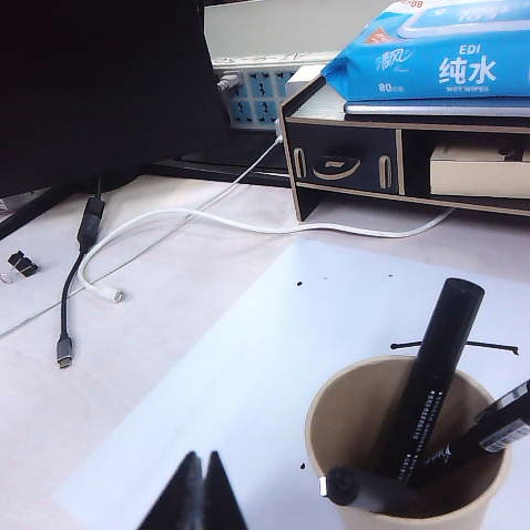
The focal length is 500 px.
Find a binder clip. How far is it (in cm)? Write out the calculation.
Position in the image: (23, 268)
Endpoints: (4, 282), (29, 258)
Apparent size = sqrt((29 - 4)**2 + (282 - 258)**2) = 35 px
Physical size ~ 3.8 cm
Depth = focal length * physical size / apparent size = 500 * 3.8 / 35 = 54.3 cm
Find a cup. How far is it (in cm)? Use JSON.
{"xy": [352, 410], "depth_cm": 23.0}
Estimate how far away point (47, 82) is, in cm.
52.5
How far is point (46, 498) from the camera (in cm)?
31.3
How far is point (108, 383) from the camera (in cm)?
38.3
